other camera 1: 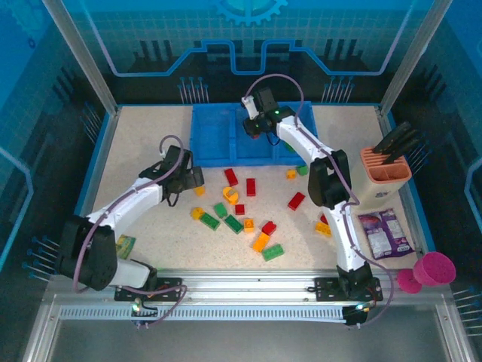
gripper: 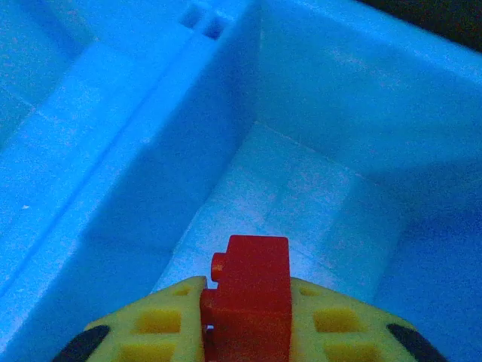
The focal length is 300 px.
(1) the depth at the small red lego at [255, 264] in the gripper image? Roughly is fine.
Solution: 8 centimeters, roughly.
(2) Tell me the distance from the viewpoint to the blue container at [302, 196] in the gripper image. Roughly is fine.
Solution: It's about 20 centimeters away.
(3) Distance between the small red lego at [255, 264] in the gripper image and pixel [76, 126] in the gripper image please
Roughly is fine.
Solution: Roughly 20 centimeters.
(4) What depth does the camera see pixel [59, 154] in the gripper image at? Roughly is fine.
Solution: The camera is 22 centimeters from pixel [59, 154] in the gripper image.
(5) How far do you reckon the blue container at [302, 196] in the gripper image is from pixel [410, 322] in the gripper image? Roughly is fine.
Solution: I get 9 centimeters.
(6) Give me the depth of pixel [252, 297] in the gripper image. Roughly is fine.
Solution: It's 7 centimeters away.
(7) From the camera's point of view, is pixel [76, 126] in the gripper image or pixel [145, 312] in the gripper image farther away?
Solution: Pixel [76, 126] in the gripper image is more distant.
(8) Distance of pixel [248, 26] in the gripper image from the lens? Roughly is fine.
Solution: 12 centimeters from the camera.
